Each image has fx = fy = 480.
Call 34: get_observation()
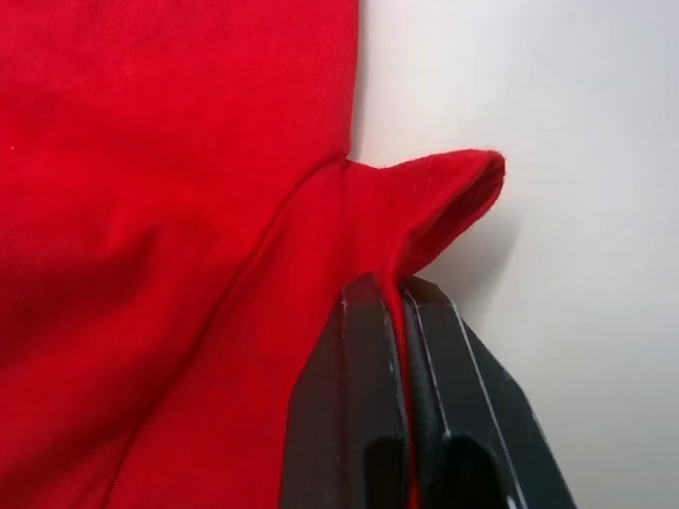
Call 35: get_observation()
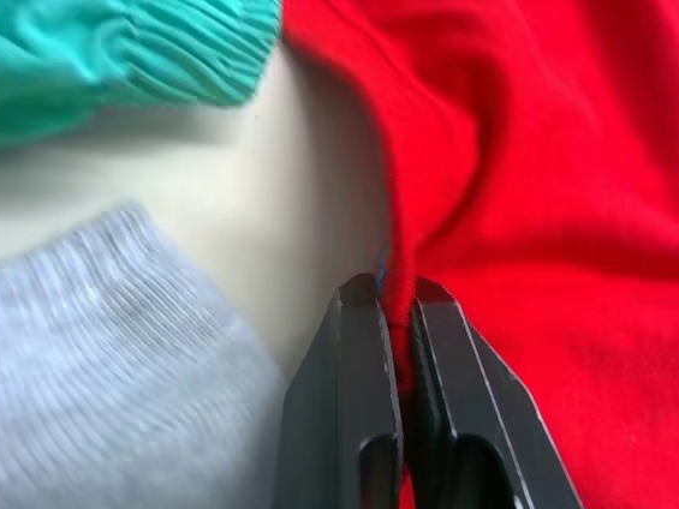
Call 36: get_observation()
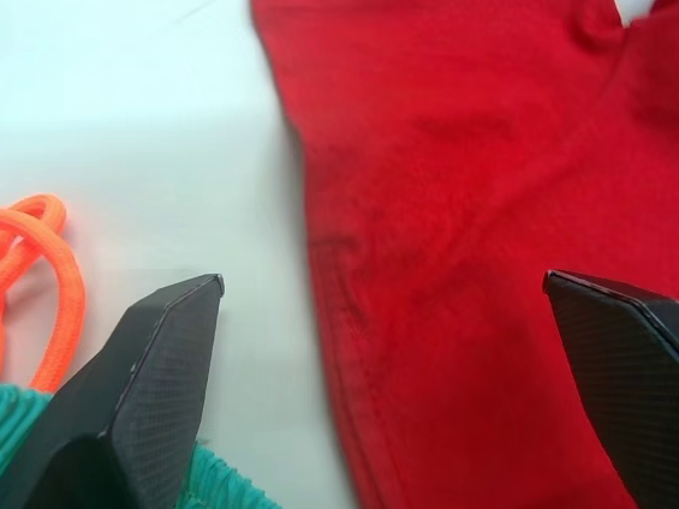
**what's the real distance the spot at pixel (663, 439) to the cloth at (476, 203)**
Around 2.5 inches

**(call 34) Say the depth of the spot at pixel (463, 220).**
Around 3.5 inches

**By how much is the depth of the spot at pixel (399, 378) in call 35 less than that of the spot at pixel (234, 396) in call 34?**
0.9 inches

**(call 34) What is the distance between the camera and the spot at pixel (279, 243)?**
Around 4.1 inches

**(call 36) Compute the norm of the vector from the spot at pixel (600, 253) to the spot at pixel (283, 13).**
Around 4.6 inches

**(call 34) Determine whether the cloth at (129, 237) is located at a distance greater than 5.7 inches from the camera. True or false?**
False

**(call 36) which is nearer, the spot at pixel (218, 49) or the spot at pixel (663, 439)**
The spot at pixel (663, 439)

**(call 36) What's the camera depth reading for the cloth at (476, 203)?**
Around 4.6 inches

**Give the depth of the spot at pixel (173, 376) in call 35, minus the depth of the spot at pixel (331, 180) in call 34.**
-1.3 inches

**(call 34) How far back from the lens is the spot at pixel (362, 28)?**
Around 4.9 inches

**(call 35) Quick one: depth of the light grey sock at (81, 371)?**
Around 2.7 inches

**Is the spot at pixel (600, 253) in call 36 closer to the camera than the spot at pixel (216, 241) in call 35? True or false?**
False

